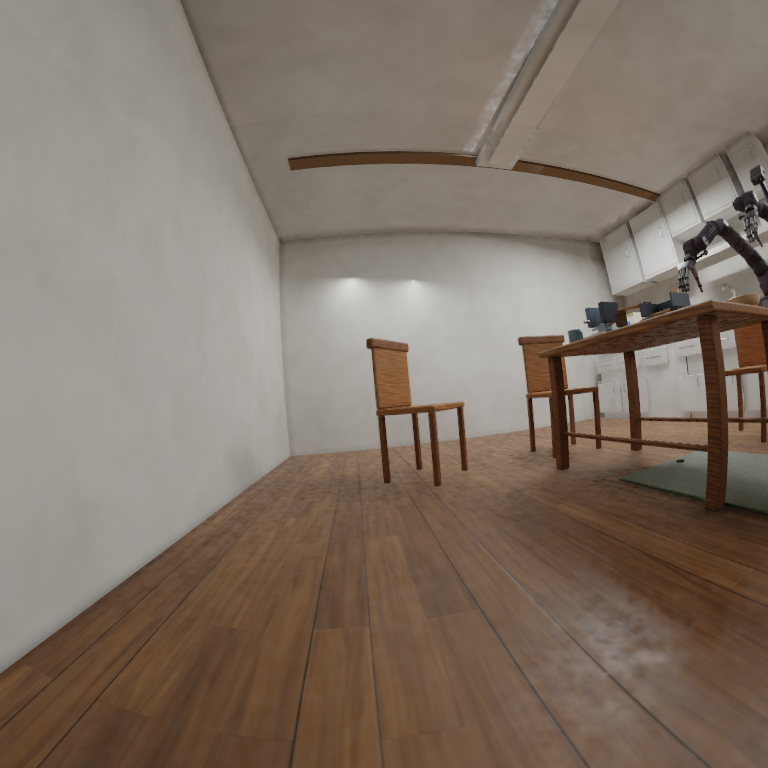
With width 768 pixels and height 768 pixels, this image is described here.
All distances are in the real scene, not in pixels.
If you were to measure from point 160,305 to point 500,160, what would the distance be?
9.387 ft

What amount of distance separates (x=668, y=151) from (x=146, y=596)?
471.5cm

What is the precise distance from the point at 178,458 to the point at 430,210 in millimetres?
3555

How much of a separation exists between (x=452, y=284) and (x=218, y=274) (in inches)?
115.22

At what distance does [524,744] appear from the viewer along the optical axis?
0.874 ft

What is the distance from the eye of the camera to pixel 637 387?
75.37 inches

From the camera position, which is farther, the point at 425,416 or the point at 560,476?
the point at 425,416

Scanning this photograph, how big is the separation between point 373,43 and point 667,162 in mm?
3109

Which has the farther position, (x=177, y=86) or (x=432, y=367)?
(x=432, y=367)

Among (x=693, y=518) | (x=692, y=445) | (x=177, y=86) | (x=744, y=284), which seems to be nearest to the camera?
(x=693, y=518)

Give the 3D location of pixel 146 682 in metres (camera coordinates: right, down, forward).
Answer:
(-0.455, 0.572, 0.374)

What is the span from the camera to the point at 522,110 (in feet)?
6.069

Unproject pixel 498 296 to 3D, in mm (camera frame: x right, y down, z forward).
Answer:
(1456, -1113, 4161)

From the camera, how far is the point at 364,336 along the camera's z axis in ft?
13.097

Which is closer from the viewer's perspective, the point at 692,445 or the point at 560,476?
the point at 692,445

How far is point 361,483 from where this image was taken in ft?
7.180

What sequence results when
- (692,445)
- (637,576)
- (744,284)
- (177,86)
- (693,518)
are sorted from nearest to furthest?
1. (637,576)
2. (693,518)
3. (692,445)
4. (177,86)
5. (744,284)

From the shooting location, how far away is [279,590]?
2.725ft

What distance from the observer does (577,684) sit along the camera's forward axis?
35.7 cm

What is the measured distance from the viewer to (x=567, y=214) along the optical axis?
3.618 metres

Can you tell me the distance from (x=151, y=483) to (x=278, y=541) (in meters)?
0.545

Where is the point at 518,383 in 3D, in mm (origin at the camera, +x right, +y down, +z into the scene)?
(1675, -6, 4108)

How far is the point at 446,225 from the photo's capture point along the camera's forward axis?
3.995 m
